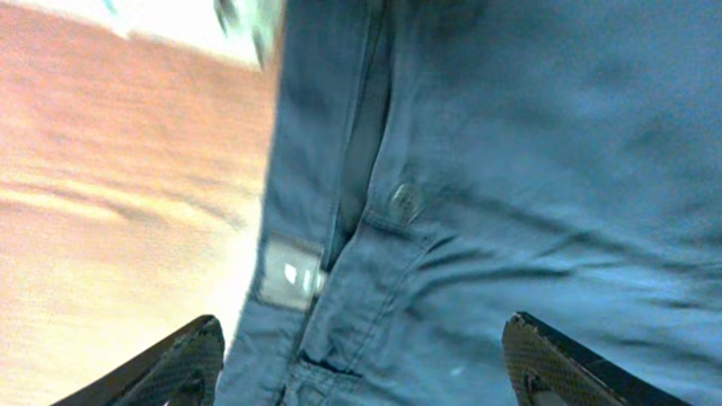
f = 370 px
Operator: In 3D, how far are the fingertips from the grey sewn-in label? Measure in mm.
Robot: 125 millimeters
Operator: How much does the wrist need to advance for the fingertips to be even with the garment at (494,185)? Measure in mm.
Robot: 115 millimeters
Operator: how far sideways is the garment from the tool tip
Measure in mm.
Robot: 73 millimeters to the right
